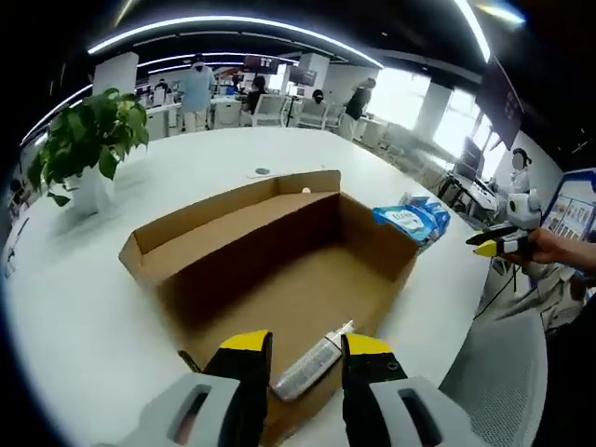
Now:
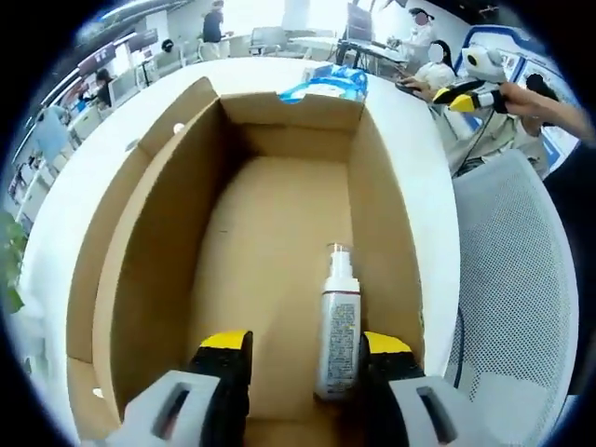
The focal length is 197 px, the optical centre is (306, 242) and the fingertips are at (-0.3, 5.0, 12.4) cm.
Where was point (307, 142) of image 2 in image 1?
[375, 253]
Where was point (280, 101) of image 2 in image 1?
[373, 217]
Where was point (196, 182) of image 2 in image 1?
[300, 235]
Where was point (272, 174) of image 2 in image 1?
[344, 261]
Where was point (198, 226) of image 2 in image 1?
[275, 262]
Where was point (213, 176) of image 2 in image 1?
[309, 238]
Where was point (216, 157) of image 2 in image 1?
[318, 228]
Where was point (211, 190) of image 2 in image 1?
[301, 246]
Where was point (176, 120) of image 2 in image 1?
[307, 185]
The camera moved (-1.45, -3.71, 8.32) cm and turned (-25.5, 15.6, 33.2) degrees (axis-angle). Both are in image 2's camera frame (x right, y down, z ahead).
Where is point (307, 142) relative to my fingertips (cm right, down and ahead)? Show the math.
In image 1: (375, 253)
Lens distortion: too large to triangulate
Depth: about 20.5 cm
Right of the camera: about 0.1 cm
Down from the camera: about -11.4 cm
Offset = (right, down, depth) - fingertips = (0.1, -11.4, 20.5) - (-0.3, 5.0, 12.4) = (0.4, -16.4, 8.1) cm
Would the fingertips close on that exact spot? no
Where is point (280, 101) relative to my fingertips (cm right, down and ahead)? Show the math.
In image 1: (373, 217)
Lens distortion: too large to triangulate
Depth: about 15.7 cm
Right of the camera: about -2.6 cm
Down from the camera: about -13.9 cm
Offset = (right, down, depth) - fingertips = (-2.6, -13.9, 15.7) - (-0.3, 5.0, 12.4) = (-2.3, -18.9, 3.3) cm
Would the fingertips close on that exact spot? no
